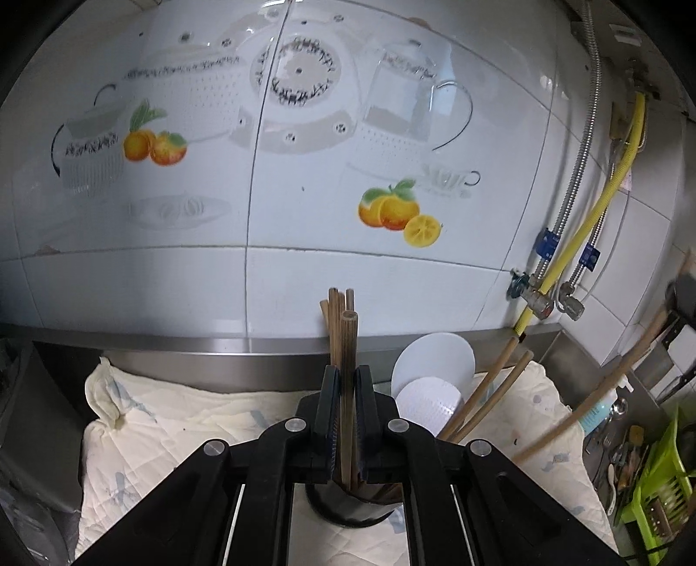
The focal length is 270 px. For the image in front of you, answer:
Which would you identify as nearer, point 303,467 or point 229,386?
point 303,467

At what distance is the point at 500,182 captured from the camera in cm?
25.9

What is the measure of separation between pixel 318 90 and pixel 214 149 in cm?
9.7

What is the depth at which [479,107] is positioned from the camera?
201mm

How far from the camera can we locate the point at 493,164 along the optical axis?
243 mm

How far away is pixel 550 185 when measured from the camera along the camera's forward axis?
277mm

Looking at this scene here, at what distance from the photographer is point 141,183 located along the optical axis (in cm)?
16.4

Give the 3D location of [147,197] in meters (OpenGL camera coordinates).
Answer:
(-0.178, 0.093, -0.173)

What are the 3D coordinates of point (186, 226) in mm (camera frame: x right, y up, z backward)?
(-145, 68, -202)

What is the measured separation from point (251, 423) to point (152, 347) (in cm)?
15.6

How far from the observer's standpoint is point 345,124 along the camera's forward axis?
0.627 ft

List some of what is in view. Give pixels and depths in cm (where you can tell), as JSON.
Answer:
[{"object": "long pale stick", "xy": [609, 383]}, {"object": "black utensil holder", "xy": [348, 510], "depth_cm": 19.1}, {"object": "green basket", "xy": [653, 492]}, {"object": "quilted cloth", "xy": [173, 435], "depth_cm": 25.4}]

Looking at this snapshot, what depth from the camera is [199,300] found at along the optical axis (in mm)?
247

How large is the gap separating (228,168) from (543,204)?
1.300 feet

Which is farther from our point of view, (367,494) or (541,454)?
(541,454)

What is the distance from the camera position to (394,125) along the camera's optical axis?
200 millimetres

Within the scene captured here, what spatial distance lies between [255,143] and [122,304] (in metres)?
0.22

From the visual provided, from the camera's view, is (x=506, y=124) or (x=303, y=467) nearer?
(x=303, y=467)
